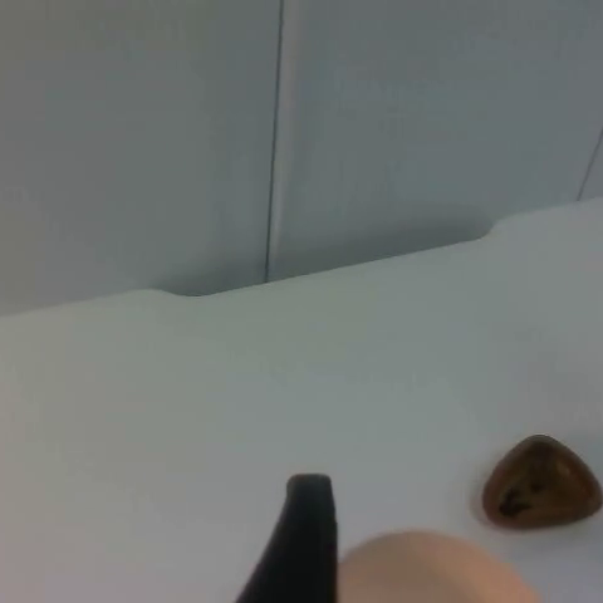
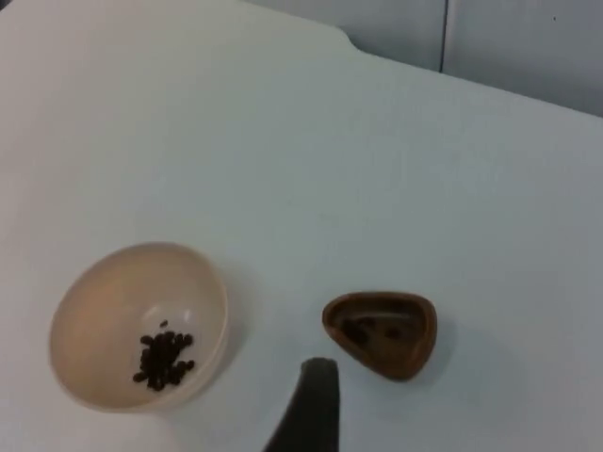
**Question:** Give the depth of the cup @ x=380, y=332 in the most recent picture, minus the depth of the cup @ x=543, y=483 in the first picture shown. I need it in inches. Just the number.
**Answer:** -4.4

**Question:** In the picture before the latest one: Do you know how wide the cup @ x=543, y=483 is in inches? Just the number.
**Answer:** 3.3

